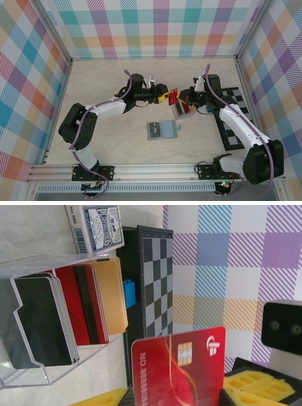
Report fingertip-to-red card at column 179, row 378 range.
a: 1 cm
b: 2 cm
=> a
